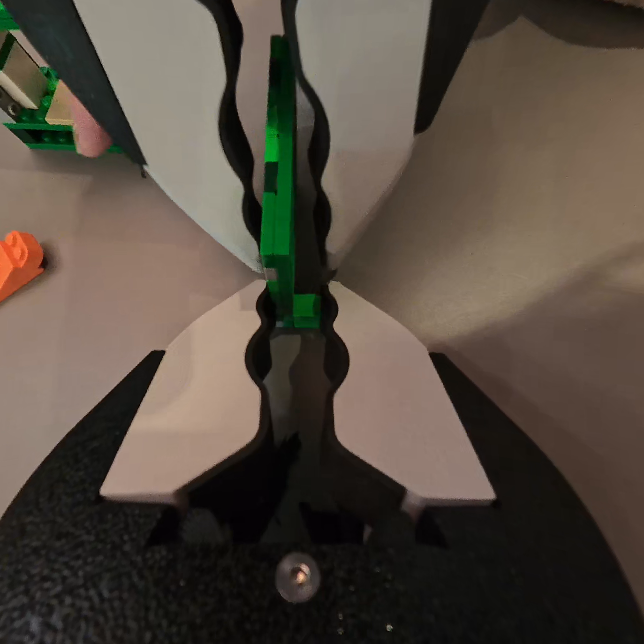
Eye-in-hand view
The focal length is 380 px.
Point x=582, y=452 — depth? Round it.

Approx. 13 cm

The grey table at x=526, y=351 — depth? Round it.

Approx. 14 cm

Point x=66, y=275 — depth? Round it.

Approx. 15 cm

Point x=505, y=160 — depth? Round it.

Approx. 16 cm

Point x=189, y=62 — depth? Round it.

Approx. 8 cm

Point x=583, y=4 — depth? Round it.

Approx. 18 cm

